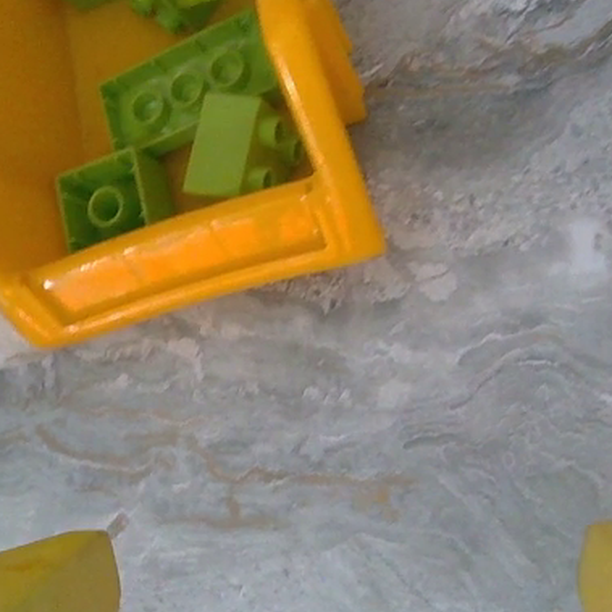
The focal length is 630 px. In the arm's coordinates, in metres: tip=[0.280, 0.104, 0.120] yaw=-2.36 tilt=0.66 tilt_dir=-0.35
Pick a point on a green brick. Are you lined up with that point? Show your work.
Green brick: pixel (118, 196)
Spot straight below the gripper: (457, 481)
Error right in the picture ≈ -0.102 m
Error up in the picture ≈ 0.094 m
Picture right, in the arm's axes = (cos(yaw), sin(yaw)) = (cos(-2.36), sin(-2.36)) = (-0.710, -0.704)
Picture up, in the arm's axes = (-sin(yaw), cos(yaw)) = (0.704, -0.710)
Move = error right × picture right + error up × picture up = -0.102 × (-0.710, -0.704) + 0.094 × (0.704, -0.710) = (0.139, 0.005) m
Goal = tip + move = (0.280, 0.104) + (0.139, 0.005) = (0.419, 0.109) m
Length of the move = √(0.139² + 0.005²) = 0.139 m
Lined up (within 0.02 m)? 0.139 ≥ 0.02, so no
